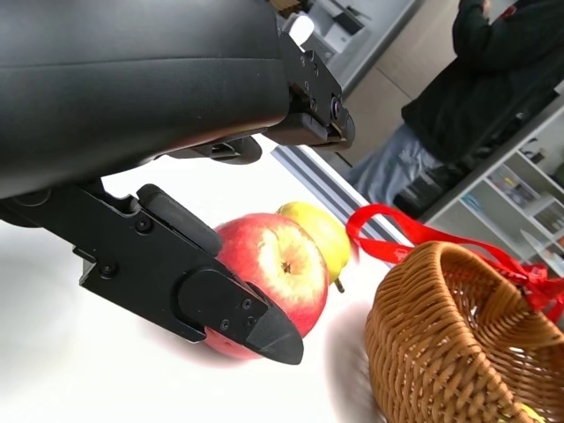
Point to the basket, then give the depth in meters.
(458, 345), 0.172 m
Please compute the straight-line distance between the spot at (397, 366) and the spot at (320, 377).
0.055 m
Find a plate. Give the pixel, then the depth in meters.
The camera can't see the plate from here.
